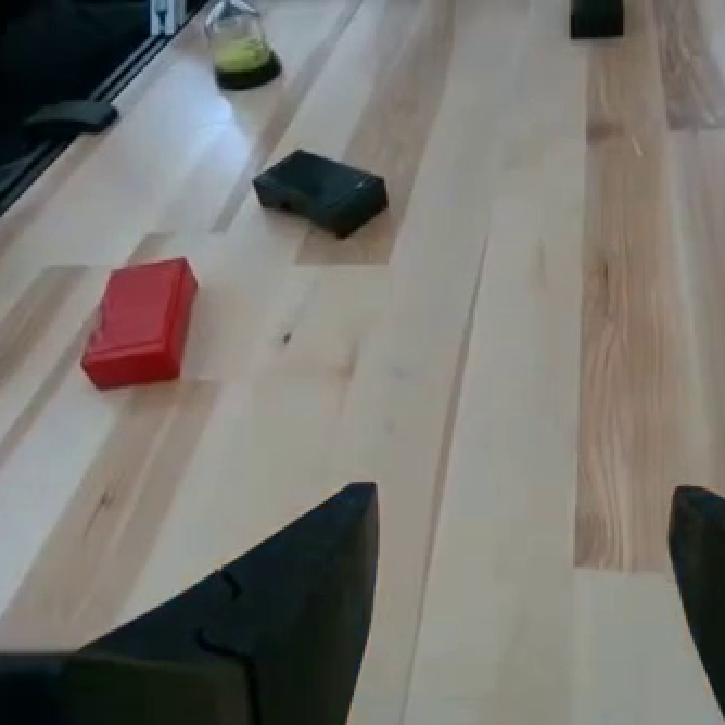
gripper opening for the red block (m) = 0.037
the small hourglass or the red block in front = red block
